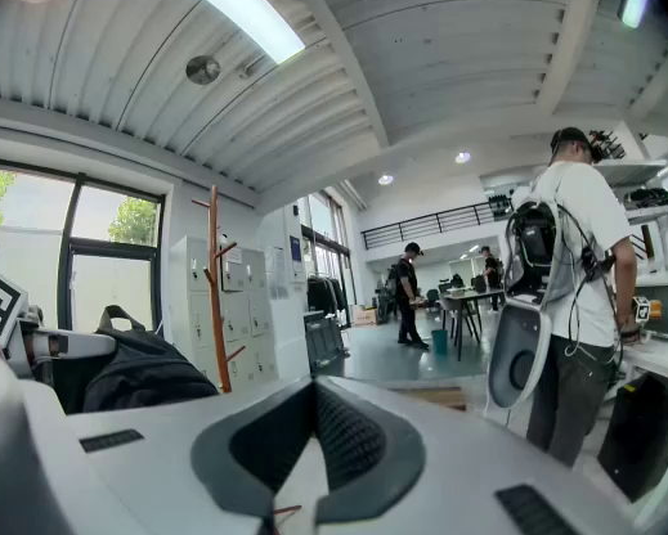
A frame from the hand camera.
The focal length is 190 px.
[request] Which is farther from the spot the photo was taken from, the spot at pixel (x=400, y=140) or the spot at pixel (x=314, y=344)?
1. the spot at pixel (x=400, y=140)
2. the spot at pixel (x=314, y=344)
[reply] 2
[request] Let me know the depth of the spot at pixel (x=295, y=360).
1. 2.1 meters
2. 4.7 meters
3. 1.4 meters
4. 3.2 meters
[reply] 1
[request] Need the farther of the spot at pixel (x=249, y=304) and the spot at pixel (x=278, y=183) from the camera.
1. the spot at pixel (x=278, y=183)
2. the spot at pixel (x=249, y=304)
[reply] 1
